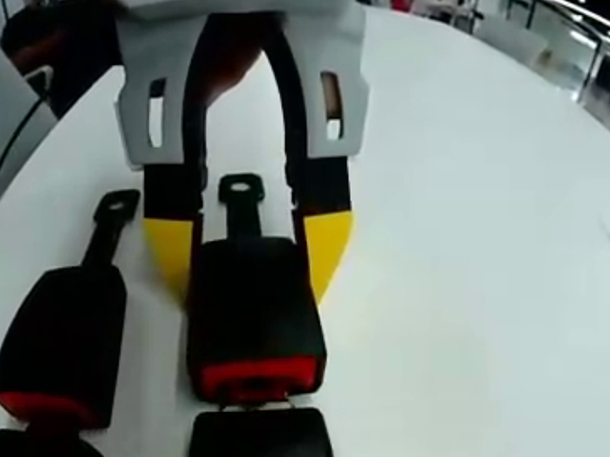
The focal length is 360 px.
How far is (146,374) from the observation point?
5.36 inches

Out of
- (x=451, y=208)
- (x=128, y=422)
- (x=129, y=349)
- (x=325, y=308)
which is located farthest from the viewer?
(x=451, y=208)

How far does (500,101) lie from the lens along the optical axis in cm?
52.0

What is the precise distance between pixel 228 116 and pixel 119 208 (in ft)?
0.514

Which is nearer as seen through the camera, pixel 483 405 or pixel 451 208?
pixel 483 405

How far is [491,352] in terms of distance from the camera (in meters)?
0.167

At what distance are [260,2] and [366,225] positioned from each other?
0.489 feet

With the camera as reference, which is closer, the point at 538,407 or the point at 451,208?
the point at 538,407

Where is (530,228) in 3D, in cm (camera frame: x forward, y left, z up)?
(25.7, -18.9, 1.1)

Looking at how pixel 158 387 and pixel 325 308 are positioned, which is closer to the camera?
pixel 158 387

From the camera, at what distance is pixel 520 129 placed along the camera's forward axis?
0.435 m

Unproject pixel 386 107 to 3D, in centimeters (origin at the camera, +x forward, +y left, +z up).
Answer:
(37.8, -9.3, 13.7)

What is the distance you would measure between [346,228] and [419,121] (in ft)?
0.865

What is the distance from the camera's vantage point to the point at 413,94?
432 mm

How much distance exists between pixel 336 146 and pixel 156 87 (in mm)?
75

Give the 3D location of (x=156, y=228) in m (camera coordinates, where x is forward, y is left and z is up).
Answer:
(0.141, 0.062, 0.002)

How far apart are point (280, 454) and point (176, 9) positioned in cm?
15.7

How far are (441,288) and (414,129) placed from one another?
0.206 metres

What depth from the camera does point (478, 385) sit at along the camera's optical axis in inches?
5.97

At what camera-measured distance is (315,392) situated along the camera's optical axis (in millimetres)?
141

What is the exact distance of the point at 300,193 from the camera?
14.9 cm

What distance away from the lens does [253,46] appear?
14.5cm

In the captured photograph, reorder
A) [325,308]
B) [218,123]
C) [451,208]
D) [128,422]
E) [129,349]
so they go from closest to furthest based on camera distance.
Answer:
1. [128,422]
2. [129,349]
3. [325,308]
4. [451,208]
5. [218,123]
